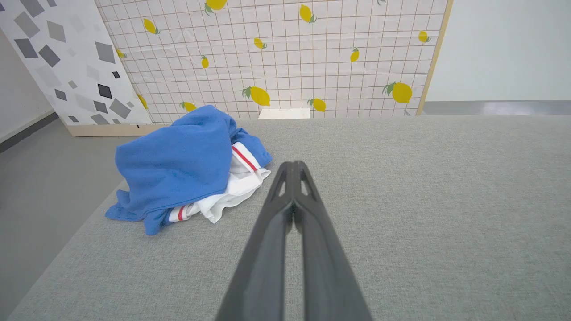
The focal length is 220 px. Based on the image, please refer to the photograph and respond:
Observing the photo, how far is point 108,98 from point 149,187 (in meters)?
1.050

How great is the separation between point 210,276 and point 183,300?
0.030 meters

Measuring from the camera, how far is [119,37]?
0.830m

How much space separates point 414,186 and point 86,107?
4.661 feet

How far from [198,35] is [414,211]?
2.932ft

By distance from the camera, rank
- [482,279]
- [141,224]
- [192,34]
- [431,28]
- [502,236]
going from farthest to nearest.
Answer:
[192,34], [431,28], [141,224], [502,236], [482,279]

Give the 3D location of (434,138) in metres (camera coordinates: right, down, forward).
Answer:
(0.242, -0.022, 0.345)

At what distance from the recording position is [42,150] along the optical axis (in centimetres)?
114.2

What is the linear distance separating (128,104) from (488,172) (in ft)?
4.214

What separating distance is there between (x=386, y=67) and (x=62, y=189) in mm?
1427

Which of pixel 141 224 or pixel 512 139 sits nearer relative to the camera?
pixel 141 224

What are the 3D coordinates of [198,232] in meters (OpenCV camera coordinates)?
(-0.099, 0.092, 0.248)

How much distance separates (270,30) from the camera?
77.8 cm

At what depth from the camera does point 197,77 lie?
2.986 feet

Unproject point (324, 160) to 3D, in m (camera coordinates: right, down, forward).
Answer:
(0.060, 0.011, 0.322)

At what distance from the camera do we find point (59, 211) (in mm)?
797

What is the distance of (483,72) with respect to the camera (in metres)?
0.944

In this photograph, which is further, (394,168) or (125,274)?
(394,168)

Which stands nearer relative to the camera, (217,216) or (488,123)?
(217,216)

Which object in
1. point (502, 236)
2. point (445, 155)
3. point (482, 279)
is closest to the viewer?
point (482, 279)

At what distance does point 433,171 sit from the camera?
283mm

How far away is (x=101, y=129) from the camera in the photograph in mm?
1138

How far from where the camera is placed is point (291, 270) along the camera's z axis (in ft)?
0.676
